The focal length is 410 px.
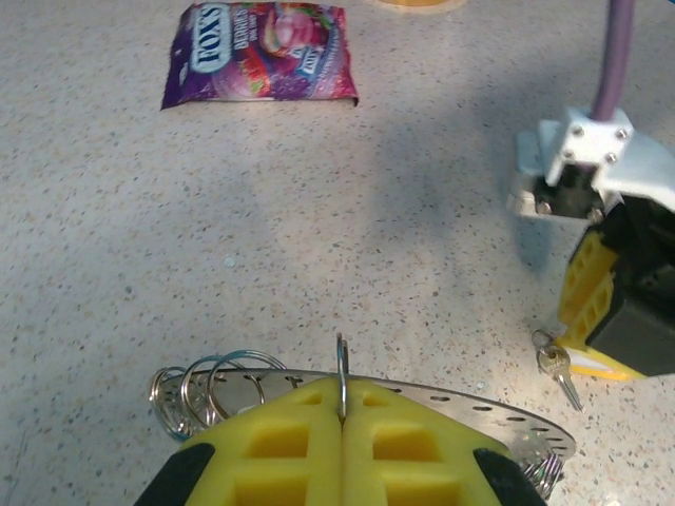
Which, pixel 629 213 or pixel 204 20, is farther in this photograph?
pixel 204 20

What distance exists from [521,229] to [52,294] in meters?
0.322

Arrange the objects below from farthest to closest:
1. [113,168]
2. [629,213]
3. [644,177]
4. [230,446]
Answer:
[113,168] → [629,213] → [644,177] → [230,446]

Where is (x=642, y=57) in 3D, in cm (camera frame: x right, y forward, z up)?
(33.5, 44.5, 21.4)

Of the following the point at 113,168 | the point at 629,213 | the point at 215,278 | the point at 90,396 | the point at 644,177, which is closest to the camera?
the point at 644,177

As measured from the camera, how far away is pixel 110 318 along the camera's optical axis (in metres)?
0.245

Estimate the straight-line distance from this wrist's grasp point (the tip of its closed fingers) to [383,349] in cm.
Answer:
16.1

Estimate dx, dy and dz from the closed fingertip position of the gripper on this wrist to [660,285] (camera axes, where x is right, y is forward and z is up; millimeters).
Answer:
(135, 78, 20)

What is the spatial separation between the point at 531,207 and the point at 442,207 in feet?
0.456

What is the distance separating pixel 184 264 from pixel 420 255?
159mm

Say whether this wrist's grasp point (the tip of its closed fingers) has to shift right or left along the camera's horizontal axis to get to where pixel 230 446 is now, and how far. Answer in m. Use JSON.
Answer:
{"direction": "left", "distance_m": 0.018}

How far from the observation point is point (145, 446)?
21.1cm

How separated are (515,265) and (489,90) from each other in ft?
0.642

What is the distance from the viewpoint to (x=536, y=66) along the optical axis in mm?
419

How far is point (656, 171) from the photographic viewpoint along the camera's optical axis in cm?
15.7

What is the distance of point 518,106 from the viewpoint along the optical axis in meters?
0.383

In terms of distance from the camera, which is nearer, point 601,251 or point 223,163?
point 601,251

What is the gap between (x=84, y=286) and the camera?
0.255 meters

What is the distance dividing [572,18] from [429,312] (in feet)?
1.432

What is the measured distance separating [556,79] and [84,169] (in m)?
0.438

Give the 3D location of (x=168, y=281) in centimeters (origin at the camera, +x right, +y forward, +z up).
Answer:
(-10.8, 26.1, -1.9)

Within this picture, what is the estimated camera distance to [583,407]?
24.1cm

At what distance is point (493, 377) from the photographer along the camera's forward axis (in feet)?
0.807

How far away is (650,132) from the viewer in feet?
1.245

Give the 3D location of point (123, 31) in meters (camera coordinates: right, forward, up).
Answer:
(-0.206, 0.392, 0.214)

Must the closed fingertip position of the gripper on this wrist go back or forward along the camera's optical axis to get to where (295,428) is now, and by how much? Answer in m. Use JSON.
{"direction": "back", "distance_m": 0.022}

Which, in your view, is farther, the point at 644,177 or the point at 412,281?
the point at 412,281
